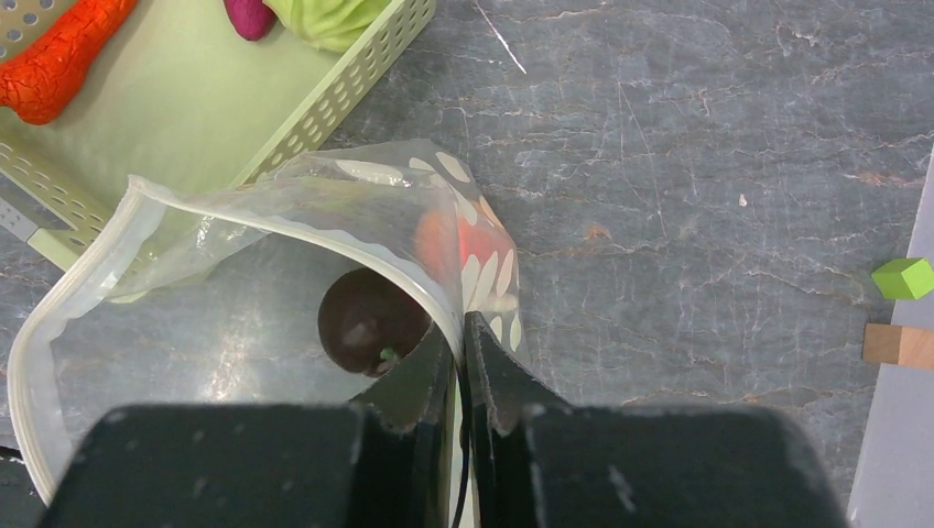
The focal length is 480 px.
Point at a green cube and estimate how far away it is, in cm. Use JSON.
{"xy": [903, 277], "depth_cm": 36.1}
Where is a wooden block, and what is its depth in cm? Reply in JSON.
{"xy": [900, 345], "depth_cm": 35.3}
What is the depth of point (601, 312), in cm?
36.3
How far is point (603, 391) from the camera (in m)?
0.361
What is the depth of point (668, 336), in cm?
36.7
